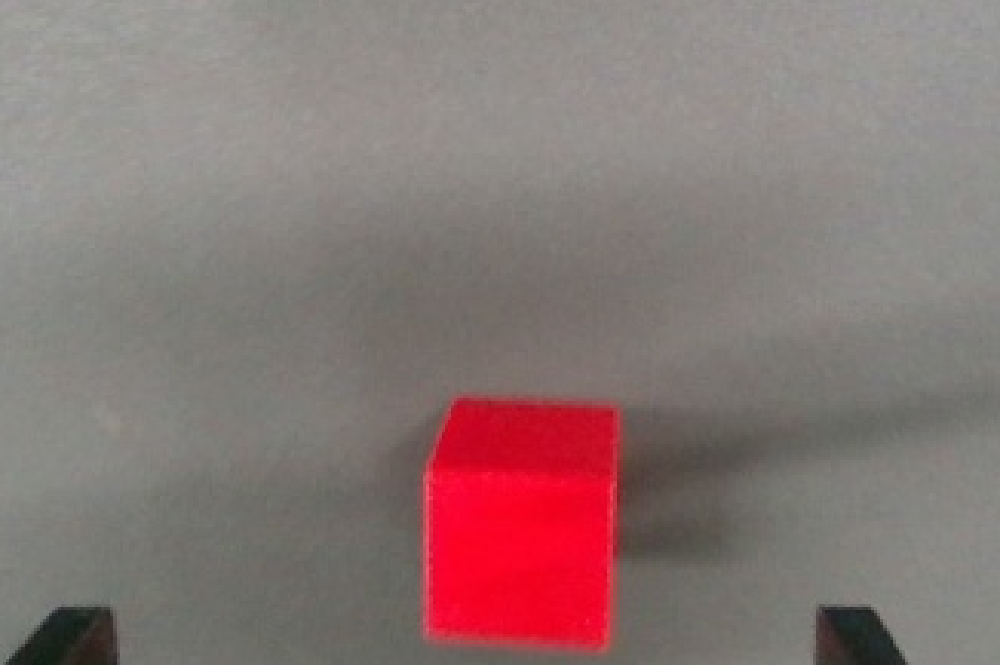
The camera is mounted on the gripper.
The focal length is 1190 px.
the red cube at (523, 479) width estimate (inches) = 1.3
depth reading for the red cube at (523, 479) (inches) = 8.2
